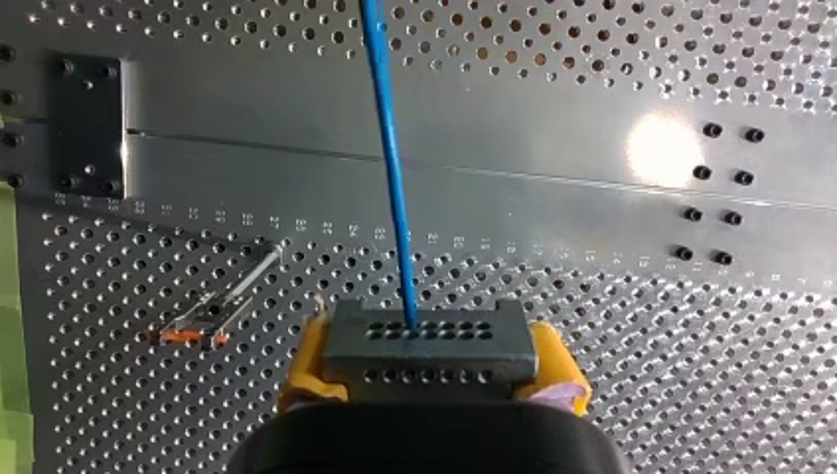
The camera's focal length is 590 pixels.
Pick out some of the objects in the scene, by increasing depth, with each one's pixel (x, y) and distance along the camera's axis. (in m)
metal tool with orange tip: [212, 318], 0.323 m
black metal plate: [85, 109], 0.424 m
green sheet: [16, 425], 0.498 m

